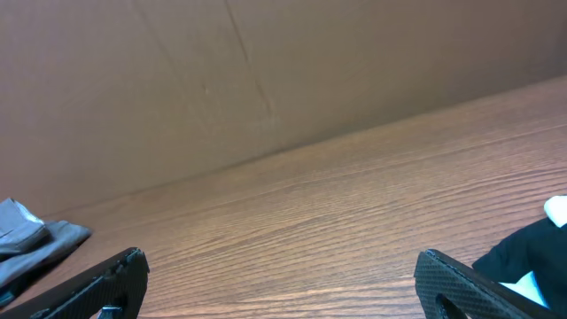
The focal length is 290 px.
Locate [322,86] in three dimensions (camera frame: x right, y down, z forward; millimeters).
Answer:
(81, -142, 570)

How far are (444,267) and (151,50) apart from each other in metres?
0.570

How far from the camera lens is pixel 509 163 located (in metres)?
0.367

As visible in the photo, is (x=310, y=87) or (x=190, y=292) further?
(x=310, y=87)

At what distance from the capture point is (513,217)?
0.296 meters

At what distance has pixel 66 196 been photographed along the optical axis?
0.760m

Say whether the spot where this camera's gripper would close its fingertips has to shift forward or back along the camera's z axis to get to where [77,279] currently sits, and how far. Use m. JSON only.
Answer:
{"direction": "back", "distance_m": 0.027}

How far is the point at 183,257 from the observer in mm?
432

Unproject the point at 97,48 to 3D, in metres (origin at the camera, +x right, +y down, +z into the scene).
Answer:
(-0.337, -0.201, 0.521)

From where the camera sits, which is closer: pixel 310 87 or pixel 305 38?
pixel 305 38

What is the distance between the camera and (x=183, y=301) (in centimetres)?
35.3

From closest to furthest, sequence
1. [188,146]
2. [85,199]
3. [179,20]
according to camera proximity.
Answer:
[179,20], [188,146], [85,199]

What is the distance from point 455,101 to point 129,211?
0.749 m

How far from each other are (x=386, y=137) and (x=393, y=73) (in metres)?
0.130

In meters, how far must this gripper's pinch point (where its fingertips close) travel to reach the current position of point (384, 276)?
0.237

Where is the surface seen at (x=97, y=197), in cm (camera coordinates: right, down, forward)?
(-48.9, 10.3, 75.9)

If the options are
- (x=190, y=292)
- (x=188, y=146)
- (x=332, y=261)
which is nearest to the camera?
(x=332, y=261)

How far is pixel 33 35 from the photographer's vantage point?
513mm

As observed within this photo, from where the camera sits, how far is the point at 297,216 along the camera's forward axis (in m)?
0.425

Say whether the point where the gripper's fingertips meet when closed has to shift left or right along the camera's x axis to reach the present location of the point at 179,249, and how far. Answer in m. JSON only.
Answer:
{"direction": "left", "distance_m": 0.161}

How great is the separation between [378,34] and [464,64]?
186 mm

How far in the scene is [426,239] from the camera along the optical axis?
31.0 centimetres

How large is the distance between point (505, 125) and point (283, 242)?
15.29 inches

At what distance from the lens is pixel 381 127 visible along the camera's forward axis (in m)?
0.589

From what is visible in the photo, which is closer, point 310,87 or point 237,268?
point 237,268

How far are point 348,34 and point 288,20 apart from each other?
111mm

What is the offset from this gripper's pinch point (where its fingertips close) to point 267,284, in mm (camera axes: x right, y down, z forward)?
(-15, 111, 236)
